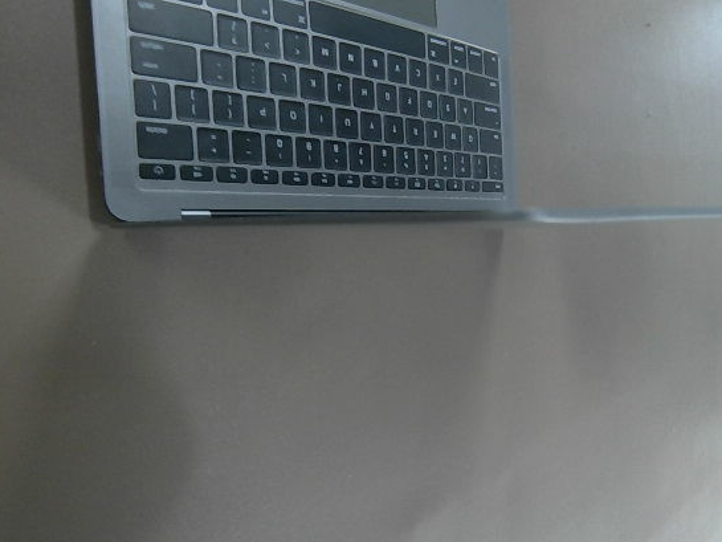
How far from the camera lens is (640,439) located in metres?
0.632

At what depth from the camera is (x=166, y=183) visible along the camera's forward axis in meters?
0.285

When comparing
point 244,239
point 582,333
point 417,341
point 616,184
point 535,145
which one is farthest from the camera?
point 616,184

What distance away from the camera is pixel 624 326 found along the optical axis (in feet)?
1.995

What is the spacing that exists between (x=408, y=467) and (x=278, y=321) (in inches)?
5.65

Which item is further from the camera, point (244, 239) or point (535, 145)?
point (535, 145)

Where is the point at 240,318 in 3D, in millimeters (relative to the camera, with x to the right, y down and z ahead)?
(-63, 25, 320)

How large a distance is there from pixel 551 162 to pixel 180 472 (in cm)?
38.5

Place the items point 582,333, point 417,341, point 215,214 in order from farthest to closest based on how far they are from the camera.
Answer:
point 582,333
point 417,341
point 215,214

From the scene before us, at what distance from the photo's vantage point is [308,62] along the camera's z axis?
0.339m

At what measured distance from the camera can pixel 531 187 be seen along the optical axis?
501 millimetres

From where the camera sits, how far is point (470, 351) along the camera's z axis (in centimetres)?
44.7

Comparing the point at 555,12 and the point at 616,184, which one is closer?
the point at 555,12

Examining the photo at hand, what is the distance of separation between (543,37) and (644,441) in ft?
1.372

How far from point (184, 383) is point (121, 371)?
3.2 cm

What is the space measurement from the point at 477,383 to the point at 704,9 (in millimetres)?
609

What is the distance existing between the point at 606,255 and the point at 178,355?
0.435 metres

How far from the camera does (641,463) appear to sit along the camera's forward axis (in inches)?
24.95

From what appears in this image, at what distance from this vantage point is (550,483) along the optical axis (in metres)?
0.516

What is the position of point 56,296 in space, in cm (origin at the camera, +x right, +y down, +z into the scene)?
(-12.9, 1.1, 26.2)

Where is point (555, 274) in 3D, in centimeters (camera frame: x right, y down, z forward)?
(16.6, 0.3, 52.4)

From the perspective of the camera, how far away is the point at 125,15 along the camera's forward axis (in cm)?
27.5

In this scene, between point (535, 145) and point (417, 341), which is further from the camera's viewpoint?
point (535, 145)
